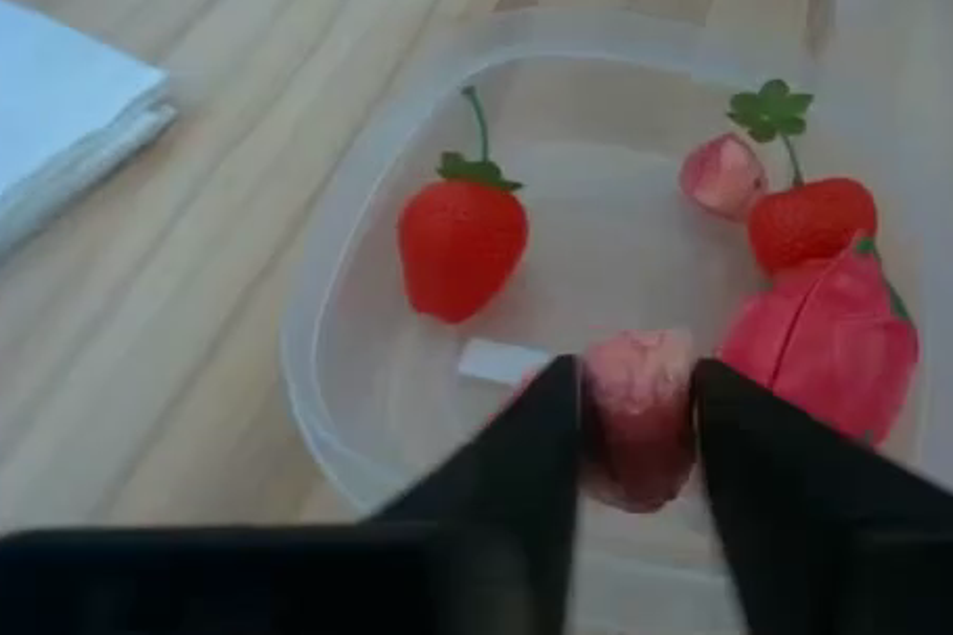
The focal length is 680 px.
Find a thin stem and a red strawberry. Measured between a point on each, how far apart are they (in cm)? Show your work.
Thin stem: pixel (472, 95), depth ~ 21.8 cm
Red strawberry: pixel (807, 219), depth ~ 20.1 cm
Gap in the image plane ~ 11.0 cm
Depth gap = 21.8 - 20.1 = 1.7 cm
Distance = sqrt(gap in the image plane**2 + depth gap**2) = sqrt(11.0**2 + 1.7**2) = 11.1 cm
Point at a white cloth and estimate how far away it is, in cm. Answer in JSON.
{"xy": [34, 103], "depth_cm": 24.4}
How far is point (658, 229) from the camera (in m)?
0.236
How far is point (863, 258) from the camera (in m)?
0.175
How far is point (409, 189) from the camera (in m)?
0.206
